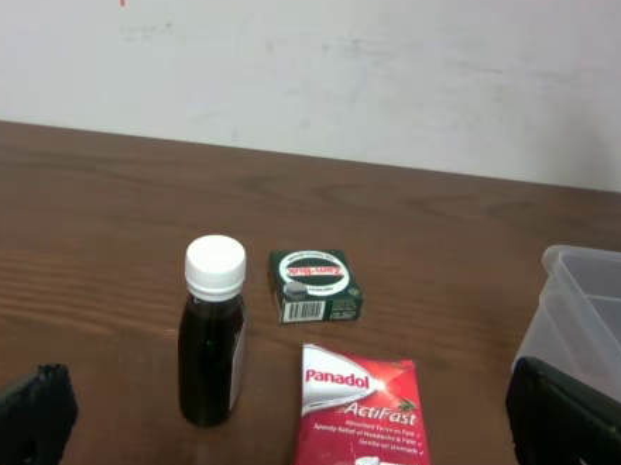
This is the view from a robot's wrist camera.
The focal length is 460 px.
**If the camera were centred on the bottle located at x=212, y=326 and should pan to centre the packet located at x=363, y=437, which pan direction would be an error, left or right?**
Left.

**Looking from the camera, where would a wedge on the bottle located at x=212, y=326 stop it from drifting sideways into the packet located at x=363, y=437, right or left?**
Right.

